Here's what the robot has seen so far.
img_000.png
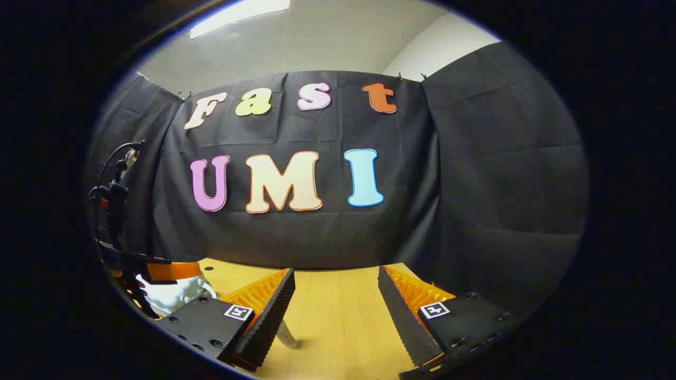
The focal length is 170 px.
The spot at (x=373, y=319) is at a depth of 38.6 cm.
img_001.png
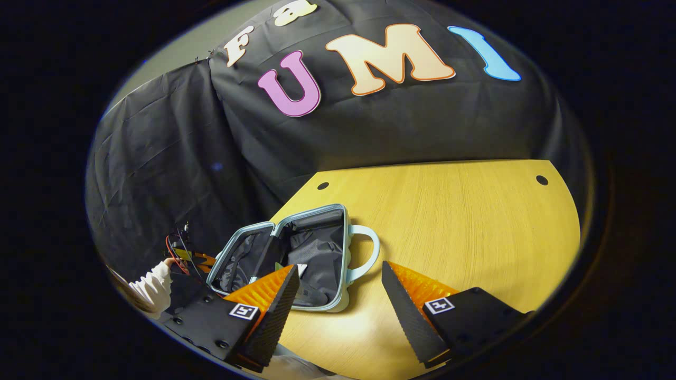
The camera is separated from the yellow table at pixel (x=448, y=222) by 36.3 cm.
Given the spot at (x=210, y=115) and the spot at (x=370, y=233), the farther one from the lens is the spot at (x=210, y=115).
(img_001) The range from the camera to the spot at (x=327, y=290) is 31.1 cm.
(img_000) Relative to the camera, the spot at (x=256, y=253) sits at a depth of 76.1 cm.
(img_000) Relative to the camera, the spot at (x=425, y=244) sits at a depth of 83.8 cm.
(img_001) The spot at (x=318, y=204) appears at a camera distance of 64.5 cm.
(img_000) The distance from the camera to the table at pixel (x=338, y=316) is 41.8 cm.
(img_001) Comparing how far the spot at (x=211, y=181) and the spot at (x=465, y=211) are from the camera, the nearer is the spot at (x=465, y=211).
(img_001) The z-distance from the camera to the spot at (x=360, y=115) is 57.2 cm.
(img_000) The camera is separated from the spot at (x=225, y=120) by 85.0 cm.
